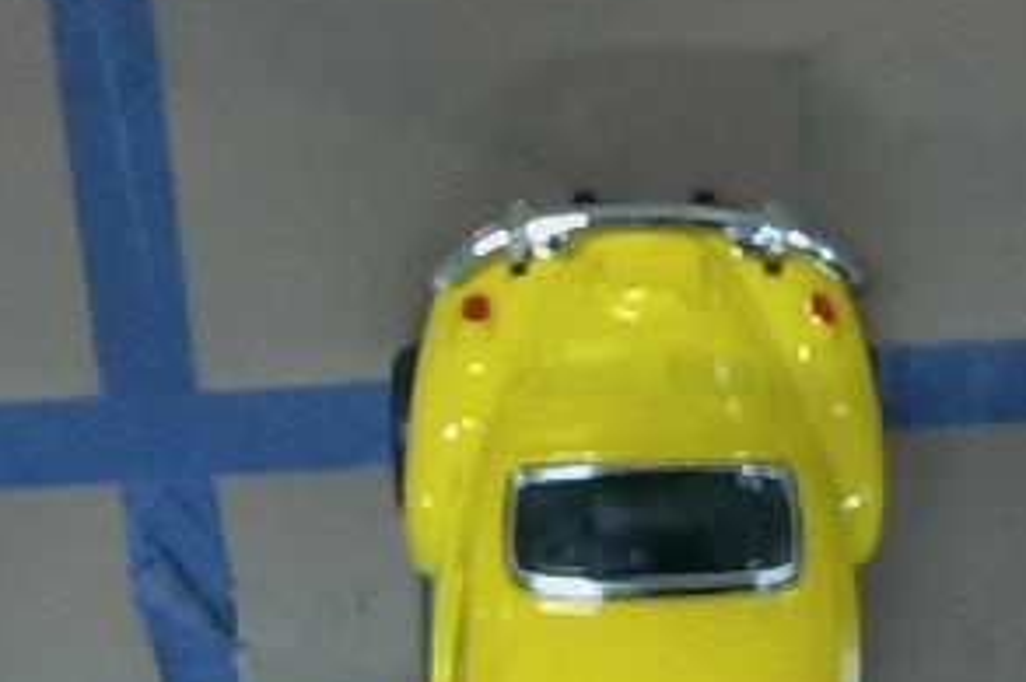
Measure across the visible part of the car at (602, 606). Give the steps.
Real size ≈ 4.1 cm
Edge pixels: (428, 606), (856, 606)
Apparent size = 856 − 428 = 428 px
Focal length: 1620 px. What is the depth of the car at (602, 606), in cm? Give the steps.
Depth = focal length × real size ÷ apparent size = 1620 × 4.1 ÷ 428 = 15.5 cm
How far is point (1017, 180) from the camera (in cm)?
17.1
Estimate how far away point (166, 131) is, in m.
0.164
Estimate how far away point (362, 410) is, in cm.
17.5
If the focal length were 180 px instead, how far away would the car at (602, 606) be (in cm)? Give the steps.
Depth = focal length × real size ÷ apparent size = 180 × 4.1 ÷ 428 = 1.7 cm
